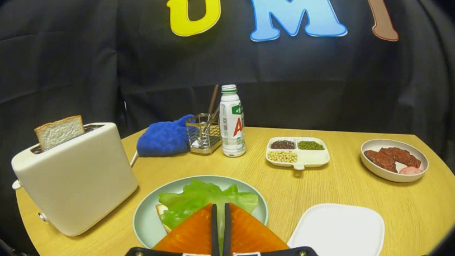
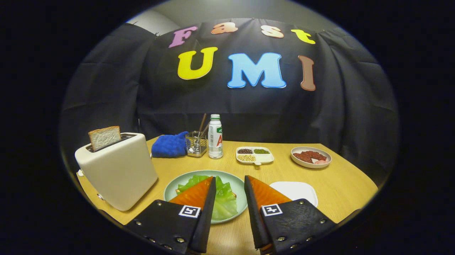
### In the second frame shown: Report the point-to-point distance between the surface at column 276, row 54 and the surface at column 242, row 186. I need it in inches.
33.6

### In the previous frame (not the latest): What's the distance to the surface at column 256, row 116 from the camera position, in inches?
28.0

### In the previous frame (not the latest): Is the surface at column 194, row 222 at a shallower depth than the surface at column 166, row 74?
Yes.

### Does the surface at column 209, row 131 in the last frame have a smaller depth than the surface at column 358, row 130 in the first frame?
Yes.

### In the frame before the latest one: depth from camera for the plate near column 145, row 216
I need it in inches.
9.5

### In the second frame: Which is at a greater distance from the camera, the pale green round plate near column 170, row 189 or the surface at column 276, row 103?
surface at column 276, row 103

